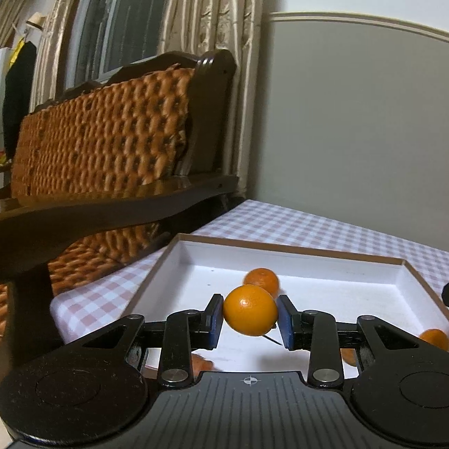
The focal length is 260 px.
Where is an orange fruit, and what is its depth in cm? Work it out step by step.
Position in the image: (249, 309)
Edge pixels: (231, 291), (269, 330)
Apparent size = sqrt((269 - 231)^2 + (330 - 291)^2) = 54 px
True size: about 3.0 cm
Depth = focal length * true size / apparent size = 260 * 3.0 / 54 = 14.4 cm
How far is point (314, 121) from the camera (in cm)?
59.3
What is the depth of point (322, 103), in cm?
56.7
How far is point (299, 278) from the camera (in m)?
0.343
